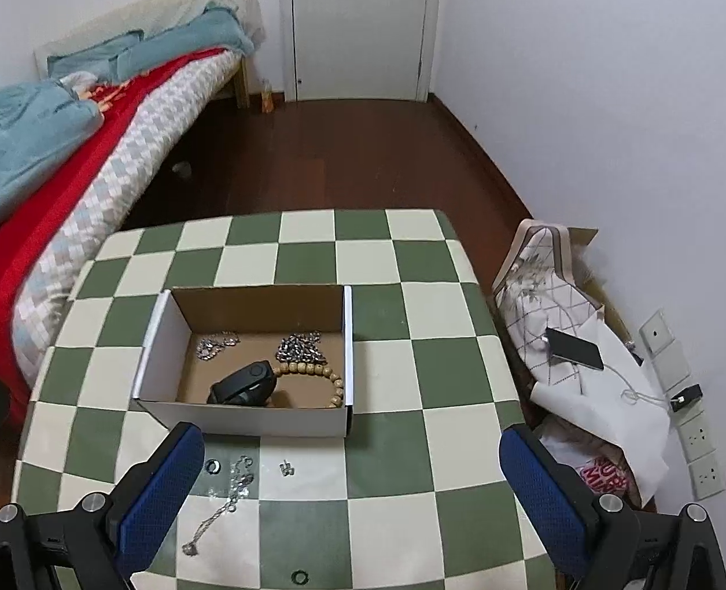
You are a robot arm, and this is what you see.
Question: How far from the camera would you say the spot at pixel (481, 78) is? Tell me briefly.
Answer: It's 1.37 m away.

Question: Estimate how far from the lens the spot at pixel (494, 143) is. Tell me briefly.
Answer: The spot at pixel (494, 143) sits about 1.39 m away.

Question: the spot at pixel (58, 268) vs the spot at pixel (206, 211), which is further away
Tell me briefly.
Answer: I'd go with the spot at pixel (206, 211).

